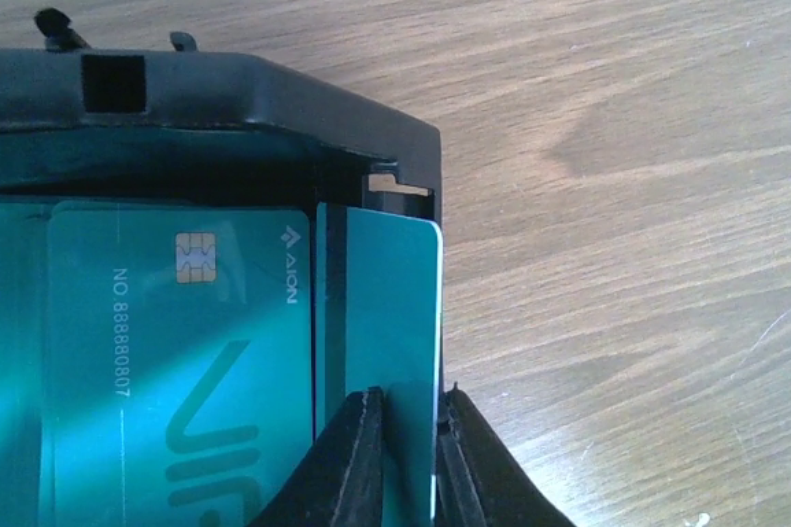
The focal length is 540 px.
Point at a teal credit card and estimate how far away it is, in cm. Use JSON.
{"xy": [177, 413], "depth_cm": 9.5}
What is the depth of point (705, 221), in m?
0.176
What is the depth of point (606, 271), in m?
0.168
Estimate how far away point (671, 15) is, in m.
0.171
